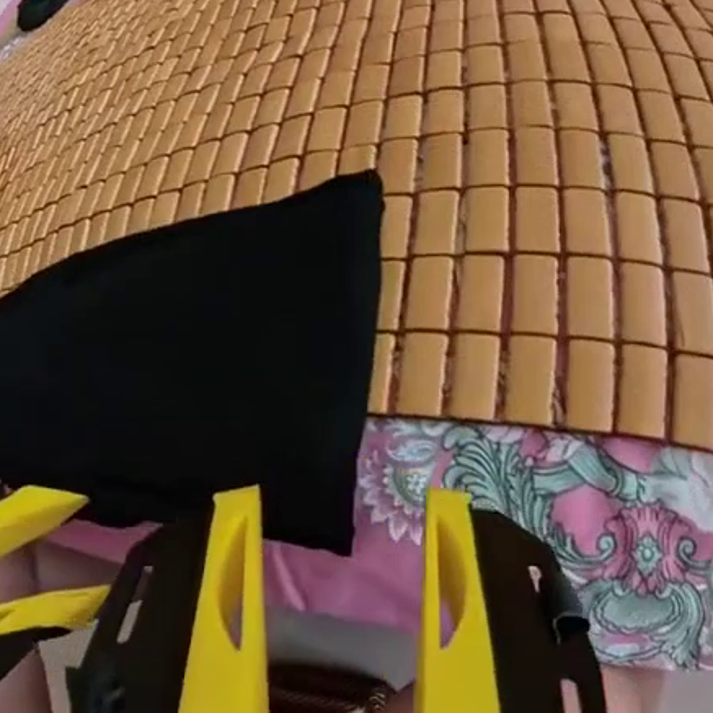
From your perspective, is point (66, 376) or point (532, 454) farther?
point (66, 376)

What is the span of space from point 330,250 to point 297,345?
51 mm

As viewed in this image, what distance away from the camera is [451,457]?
0.614 ft

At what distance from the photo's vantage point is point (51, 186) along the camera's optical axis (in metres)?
0.391

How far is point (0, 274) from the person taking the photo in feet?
1.251

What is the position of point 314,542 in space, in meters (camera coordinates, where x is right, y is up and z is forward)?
(-0.020, -0.084, 0.197)

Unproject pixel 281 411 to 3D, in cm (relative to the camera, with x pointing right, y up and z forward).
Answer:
(-3.6, -2.6, 21.7)

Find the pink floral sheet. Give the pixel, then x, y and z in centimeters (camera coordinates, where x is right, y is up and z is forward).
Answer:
[695,555], at (13.8, -6.9, 14.2)

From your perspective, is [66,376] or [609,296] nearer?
[609,296]

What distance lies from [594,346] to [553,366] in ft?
0.064

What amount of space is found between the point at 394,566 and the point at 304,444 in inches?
2.74

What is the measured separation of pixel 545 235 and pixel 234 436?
0.578ft

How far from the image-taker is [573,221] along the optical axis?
199 millimetres

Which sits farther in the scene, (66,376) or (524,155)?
(66,376)

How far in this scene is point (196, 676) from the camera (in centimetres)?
5.8

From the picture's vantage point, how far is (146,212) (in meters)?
0.311

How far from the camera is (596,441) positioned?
0.171 meters

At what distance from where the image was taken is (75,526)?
0.287 m
